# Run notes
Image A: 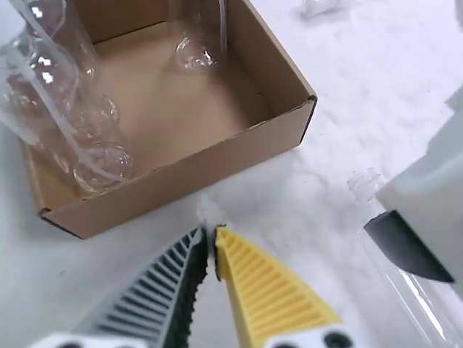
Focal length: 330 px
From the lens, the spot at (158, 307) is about nine centimetres away.
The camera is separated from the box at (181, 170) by twenty centimetres.
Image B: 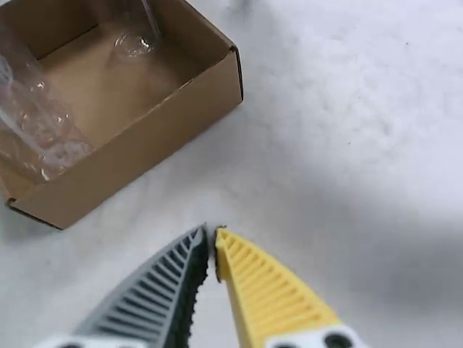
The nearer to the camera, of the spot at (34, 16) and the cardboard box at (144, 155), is the cardboard box at (144, 155).
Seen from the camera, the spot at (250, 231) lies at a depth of twenty-one centimetres.
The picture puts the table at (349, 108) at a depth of twenty-four centimetres.
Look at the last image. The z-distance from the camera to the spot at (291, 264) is twenty centimetres.
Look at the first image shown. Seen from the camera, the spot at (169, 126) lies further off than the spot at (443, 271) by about seventeen centimetres.
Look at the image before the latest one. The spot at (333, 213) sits twenty-one centimetres from the camera.
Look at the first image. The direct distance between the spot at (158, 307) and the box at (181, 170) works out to twelve centimetres.
